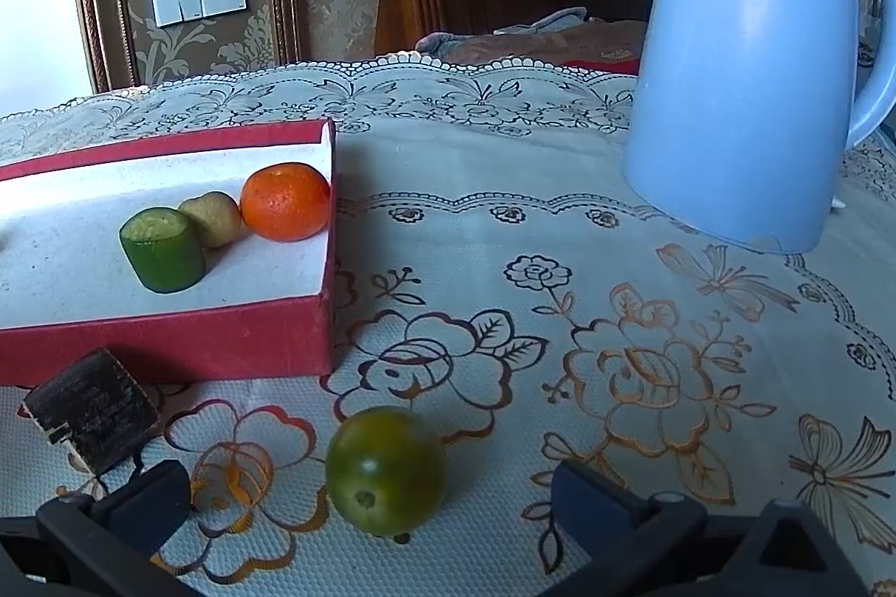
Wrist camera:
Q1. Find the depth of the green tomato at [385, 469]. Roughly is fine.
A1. Maybe 13 centimeters.

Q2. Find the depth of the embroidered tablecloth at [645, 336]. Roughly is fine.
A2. Maybe 20 centimeters.

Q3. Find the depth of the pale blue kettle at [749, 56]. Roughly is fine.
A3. Maybe 21 centimeters.

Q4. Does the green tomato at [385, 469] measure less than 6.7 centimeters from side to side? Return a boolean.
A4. true

